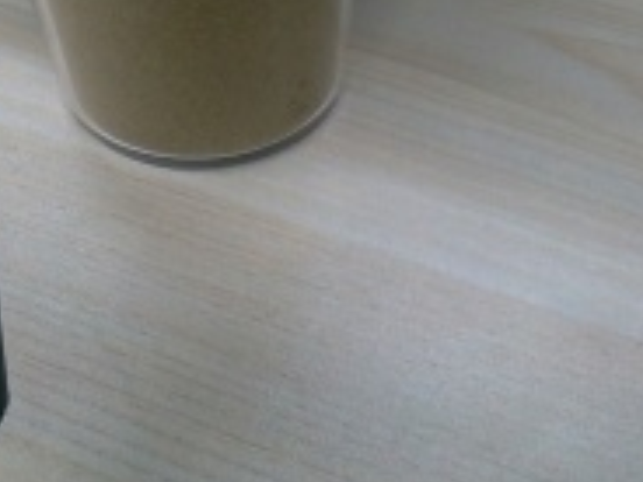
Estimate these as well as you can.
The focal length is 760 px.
Range to the surface at (302, 274)?
(A) 13.1cm (B) 23.3cm (C) 7.3cm
A

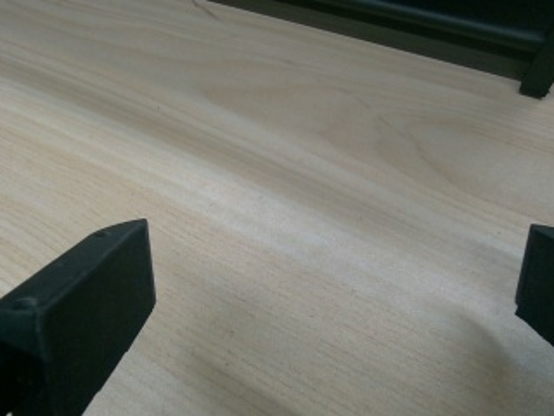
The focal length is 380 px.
Range to the surface at (265, 397)?
(A) 14.2cm (B) 8.8cm (C) 22.9cm
A

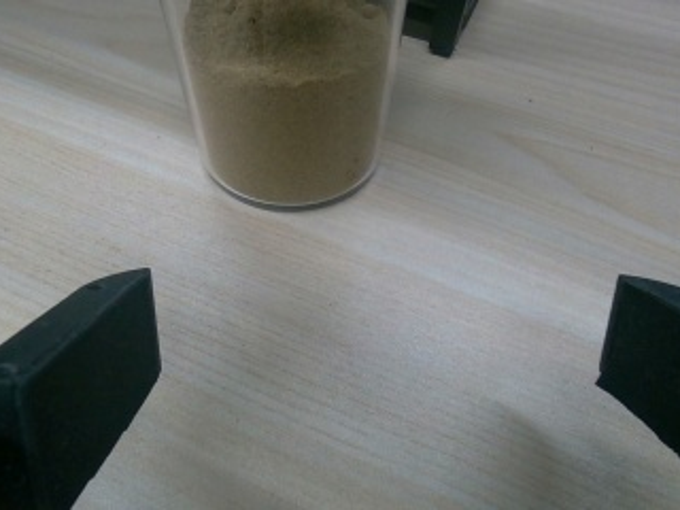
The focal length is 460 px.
Range to the surface at (326, 130)?
(A) 18.2cm (B) 12.0cm (C) 27.5cm
B

